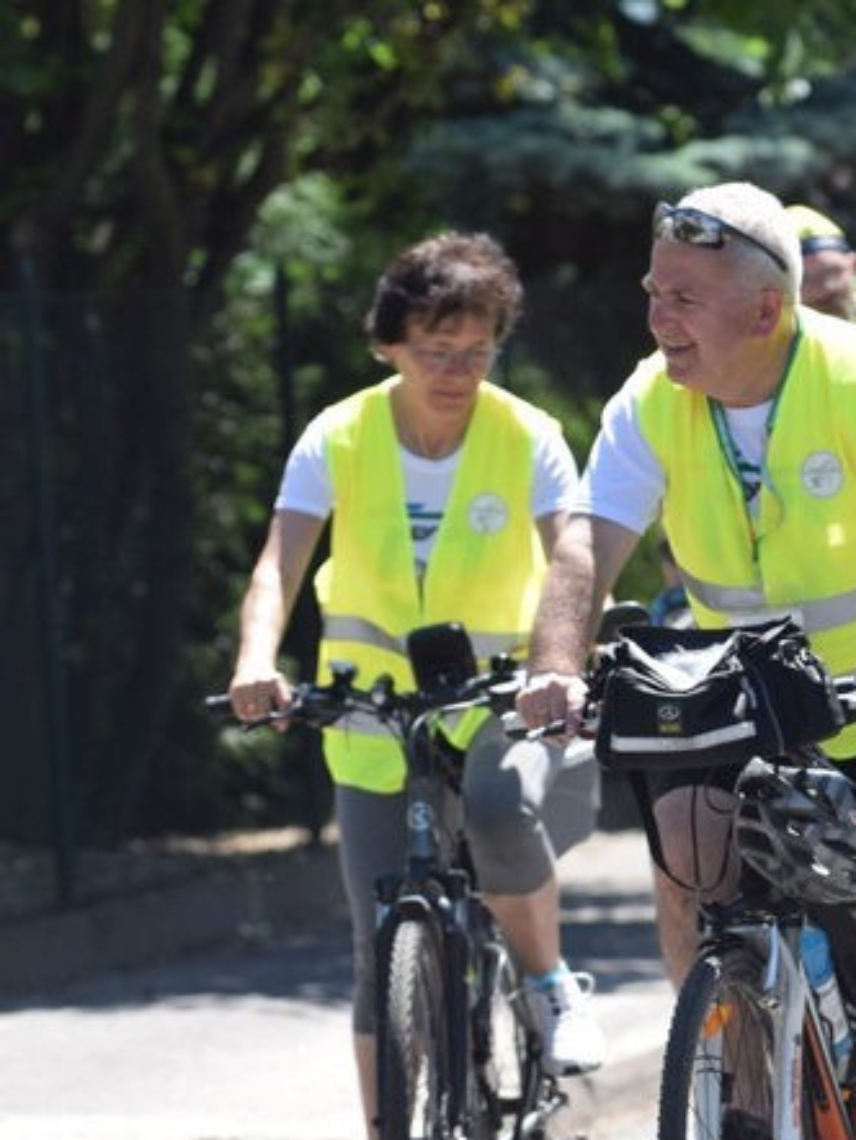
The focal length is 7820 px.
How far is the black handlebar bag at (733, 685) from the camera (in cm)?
1170.3
